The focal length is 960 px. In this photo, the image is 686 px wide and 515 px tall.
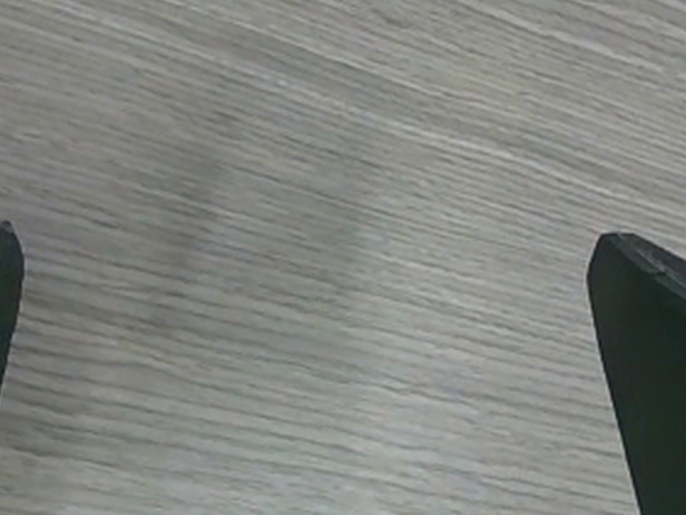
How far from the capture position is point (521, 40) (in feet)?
0.811

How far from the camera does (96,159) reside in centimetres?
20.6

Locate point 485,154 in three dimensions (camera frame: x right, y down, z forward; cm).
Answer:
(3.6, -2.7, 24.4)

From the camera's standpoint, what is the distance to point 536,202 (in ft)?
0.821

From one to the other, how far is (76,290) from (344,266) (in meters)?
0.062

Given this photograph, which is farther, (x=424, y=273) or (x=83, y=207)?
(x=424, y=273)

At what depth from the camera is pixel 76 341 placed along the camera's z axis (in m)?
0.206

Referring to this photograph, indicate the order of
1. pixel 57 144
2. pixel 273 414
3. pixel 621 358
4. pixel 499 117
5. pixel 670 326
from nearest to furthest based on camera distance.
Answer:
pixel 670 326 → pixel 621 358 → pixel 57 144 → pixel 273 414 → pixel 499 117

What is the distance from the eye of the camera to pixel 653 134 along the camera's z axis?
0.264m

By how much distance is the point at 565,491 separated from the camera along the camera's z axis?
0.255m

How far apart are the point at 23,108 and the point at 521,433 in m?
0.145

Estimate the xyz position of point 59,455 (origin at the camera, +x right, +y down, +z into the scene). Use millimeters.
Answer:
(-60, 41, 206)

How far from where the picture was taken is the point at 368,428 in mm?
233

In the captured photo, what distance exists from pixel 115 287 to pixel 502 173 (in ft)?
0.333

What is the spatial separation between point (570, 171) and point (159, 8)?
4.56 inches

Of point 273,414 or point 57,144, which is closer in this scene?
point 57,144

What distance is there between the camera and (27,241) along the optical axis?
0.662 ft

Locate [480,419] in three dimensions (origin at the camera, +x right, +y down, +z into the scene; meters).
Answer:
(0.034, 0.040, 0.245)

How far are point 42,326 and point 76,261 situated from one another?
0.015 m

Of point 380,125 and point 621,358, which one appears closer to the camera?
point 621,358

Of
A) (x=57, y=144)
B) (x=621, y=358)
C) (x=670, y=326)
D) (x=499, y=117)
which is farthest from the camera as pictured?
(x=499, y=117)

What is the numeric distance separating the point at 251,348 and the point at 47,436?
0.047m

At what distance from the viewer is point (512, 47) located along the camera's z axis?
0.808 ft
